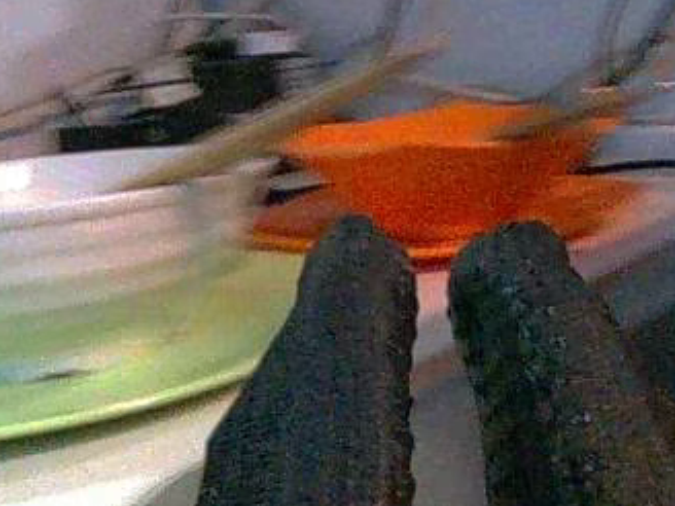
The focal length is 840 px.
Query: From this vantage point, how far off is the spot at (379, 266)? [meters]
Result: Looks like 0.093 meters.
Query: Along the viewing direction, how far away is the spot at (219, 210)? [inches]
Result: Maybe 11.1 inches.
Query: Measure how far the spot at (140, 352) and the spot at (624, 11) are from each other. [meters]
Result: Just about 0.396 meters.
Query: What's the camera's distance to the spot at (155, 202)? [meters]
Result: The spot at (155, 202) sits about 0.257 meters away.
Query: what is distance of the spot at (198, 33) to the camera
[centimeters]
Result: Its depth is about 89.4 centimeters.
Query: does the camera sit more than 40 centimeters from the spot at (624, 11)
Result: yep
